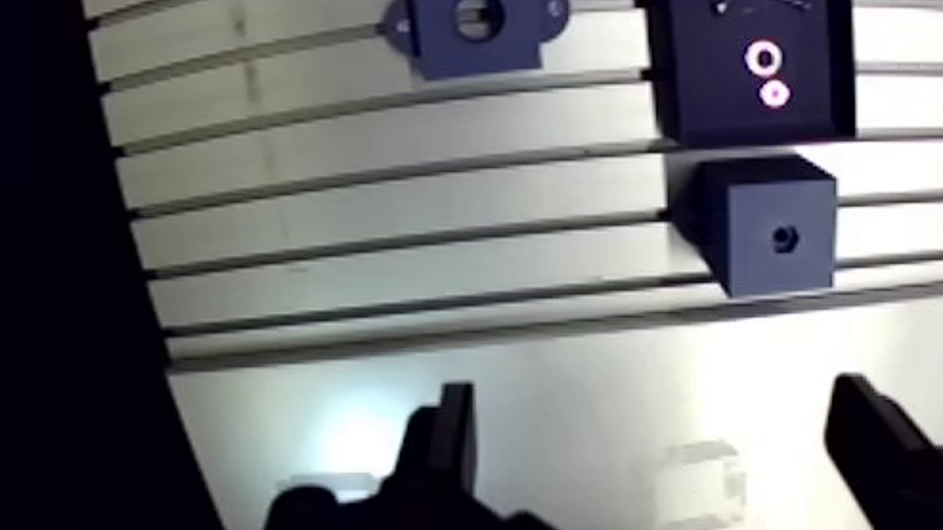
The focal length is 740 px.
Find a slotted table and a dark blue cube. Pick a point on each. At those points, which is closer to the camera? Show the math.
Slotted table: pixel (391, 175), depth: about 49.9 cm
Dark blue cube: pixel (766, 224), depth: about 43.9 cm
Compare the depths: 43.9 < 49.9
Closer to the camera: dark blue cube
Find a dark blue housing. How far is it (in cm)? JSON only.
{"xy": [471, 16], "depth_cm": 45.1}
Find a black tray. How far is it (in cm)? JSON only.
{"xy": [821, 62], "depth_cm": 45.6}
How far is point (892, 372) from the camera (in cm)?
56.0
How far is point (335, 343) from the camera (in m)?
0.55
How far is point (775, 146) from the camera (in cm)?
46.2
